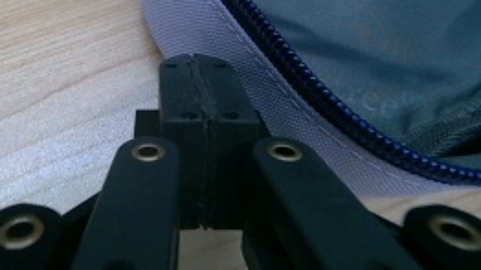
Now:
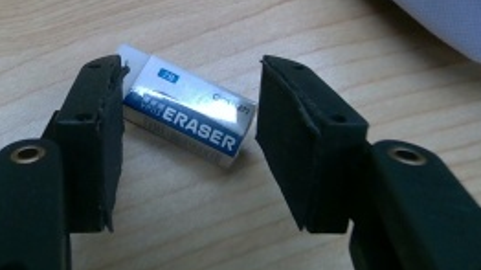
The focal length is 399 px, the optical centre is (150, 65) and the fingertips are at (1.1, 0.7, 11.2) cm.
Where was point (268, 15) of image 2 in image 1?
[43, 106]
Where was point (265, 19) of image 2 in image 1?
[38, 112]
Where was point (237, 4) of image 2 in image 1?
[11, 95]
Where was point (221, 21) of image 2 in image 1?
out of view
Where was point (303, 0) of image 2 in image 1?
[91, 82]
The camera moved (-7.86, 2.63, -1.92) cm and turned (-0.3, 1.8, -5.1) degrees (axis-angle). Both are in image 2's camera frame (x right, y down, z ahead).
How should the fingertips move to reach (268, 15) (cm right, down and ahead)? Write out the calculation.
Match in image 1: (43, 106)
Lens distortion: small
Corrected for the turn = (43, 106) rotated by (0.3, -1.8, 5.1) degrees = (26, 94)
Disparity in x = 26 - 268 = -242 px
Pixels from centre = 26 - 150 = -124 px
Depth = (focal length * move right - pixels from centre * move ahead) / disparity = (399 * (-7.86) - (-124) * (-1.92)) / (-242) = (-3136.14 - 238.08) / (-242) = -3374.22 / (-242) = 13.9 cm
Right of the camera = (x - centre x) * depth / focal length = (268 - 150) * 13.9 / 399 = 4.1 cm
Down from the camera = (y - centre y) * depth / focal length = (15 - 65) * 13.9 / 399 = -1.7 cm
Offset = (right, down, depth) - fingertips = (4.1, -1.7, 13.9) - (1.1, 0.7, 11.2) = (3.0, -2.4, 2.7) cm
Would the fingertips close on that exact spot? no
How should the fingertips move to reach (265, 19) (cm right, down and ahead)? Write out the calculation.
Match in image 1: (38, 112)
Lens distortion: small
Corrected for the turn = (38, 112) rotated by (0.3, -1.8, 5.1) degrees = (21, 100)
Disparity in x = 21 - 265 = -244 px
Pixels from centre = 21 - 150 = -129 px
Depth = (focal length * move right - pixels from centre * move ahead) / disparity = (399 * (-7.86) - (-129) * (-1.92)) / (-244) = (-3136.14 - 247.68) / (-244) = -3383.82 / (-244) = 13.9 cm
Right of the camera = (x - centre x) * depth / focal length = (265 - 150) * 13.9 / 399 = 4.0 cm
Down from the camera = (y - centre y) * depth / focal length = (19 - 65) * 13.9 / 399 = -1.6 cm
Offset = (right, down, depth) - fingertips = (4.0, -1.6, 13.9) - (1.1, 0.7, 11.2) = (2.9, -2.3, 2.7) cm
Would the fingertips close on that exact spot? no
